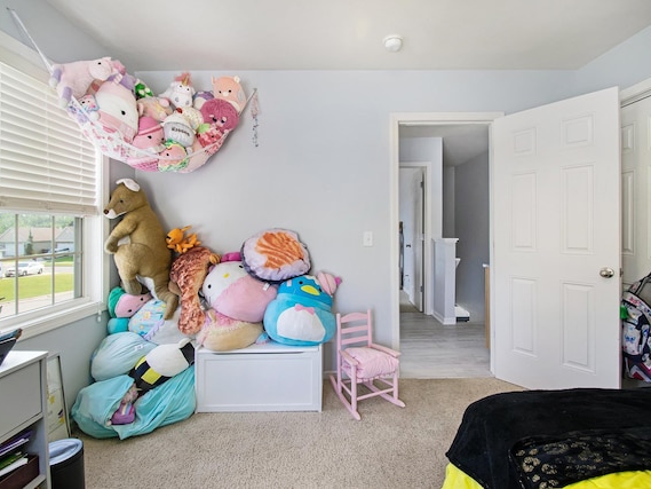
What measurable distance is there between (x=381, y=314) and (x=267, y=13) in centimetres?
210

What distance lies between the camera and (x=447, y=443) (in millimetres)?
1656

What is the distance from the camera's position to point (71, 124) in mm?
1802

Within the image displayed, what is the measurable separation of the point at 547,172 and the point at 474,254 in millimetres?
2729

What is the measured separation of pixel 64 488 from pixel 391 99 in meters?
2.86

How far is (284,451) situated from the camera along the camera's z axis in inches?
62.7

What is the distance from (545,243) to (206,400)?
8.21 feet

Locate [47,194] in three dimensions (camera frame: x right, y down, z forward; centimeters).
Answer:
(-154, -28, 166)

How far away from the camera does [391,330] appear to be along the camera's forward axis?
2.38m

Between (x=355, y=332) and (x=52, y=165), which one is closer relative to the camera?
(x=52, y=165)

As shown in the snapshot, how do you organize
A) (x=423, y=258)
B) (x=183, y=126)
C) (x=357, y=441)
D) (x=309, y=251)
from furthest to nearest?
(x=423, y=258)
(x=309, y=251)
(x=183, y=126)
(x=357, y=441)

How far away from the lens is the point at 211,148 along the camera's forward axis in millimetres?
2118

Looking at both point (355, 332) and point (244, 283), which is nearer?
point (244, 283)

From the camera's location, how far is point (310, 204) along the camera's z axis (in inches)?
92.4

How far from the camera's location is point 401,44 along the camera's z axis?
1.95m

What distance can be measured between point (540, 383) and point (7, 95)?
358 centimetres

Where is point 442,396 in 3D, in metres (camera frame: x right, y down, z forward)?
(0.81, 1.06, 2.13)

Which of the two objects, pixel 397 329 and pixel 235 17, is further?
pixel 397 329

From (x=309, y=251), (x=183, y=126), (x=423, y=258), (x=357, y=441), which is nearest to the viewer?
(x=357, y=441)

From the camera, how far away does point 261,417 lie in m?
1.89

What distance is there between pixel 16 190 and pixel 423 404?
2.63 metres

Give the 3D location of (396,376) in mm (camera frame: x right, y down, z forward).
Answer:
(470, 874, 2020)

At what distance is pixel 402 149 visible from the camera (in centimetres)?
396
